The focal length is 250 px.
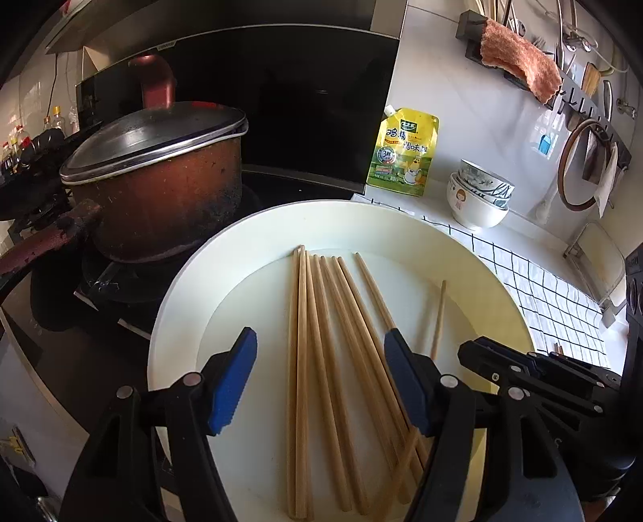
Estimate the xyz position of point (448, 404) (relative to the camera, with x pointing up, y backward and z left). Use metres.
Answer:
(-0.043, -0.062, -0.040)

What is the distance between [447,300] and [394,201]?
0.803ft

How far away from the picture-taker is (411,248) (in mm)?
252

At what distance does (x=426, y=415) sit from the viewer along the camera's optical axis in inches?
2.48

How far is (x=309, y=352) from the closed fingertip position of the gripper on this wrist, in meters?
0.057

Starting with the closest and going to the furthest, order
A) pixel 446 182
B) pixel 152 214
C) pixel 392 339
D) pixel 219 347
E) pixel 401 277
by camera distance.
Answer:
pixel 392 339 → pixel 152 214 → pixel 219 347 → pixel 401 277 → pixel 446 182

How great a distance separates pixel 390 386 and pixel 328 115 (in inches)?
15.51

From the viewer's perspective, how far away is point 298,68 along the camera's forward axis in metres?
0.299

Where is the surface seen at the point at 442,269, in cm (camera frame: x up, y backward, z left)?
(0.0, -24.1, -13.0)

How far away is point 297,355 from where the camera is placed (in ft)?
0.570

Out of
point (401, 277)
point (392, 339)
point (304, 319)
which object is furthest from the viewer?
point (401, 277)

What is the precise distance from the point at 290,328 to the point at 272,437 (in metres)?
0.087

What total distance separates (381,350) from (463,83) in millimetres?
495

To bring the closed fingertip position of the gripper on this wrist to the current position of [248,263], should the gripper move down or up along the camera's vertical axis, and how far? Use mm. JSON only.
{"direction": "up", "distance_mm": 40}

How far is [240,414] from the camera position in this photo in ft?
0.462

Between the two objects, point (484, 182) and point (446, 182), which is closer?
point (484, 182)

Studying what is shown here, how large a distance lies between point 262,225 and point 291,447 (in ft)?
0.578

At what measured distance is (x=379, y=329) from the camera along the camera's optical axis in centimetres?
20.6

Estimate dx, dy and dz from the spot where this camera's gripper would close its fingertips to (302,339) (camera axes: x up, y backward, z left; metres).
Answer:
(-0.019, -0.053, 0.014)

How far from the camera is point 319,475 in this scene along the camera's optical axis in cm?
11.7

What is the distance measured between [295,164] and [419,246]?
291mm

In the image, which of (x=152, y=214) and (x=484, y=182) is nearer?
(x=152, y=214)

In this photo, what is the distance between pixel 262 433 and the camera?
134mm

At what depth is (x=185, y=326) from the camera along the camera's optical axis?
0.149 meters

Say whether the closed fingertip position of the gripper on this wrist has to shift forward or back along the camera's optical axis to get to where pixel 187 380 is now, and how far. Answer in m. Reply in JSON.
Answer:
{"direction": "back", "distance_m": 0.060}

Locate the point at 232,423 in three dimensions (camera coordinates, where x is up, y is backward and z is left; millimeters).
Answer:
(-104, -135, 60)

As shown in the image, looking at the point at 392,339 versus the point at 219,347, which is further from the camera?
the point at 219,347
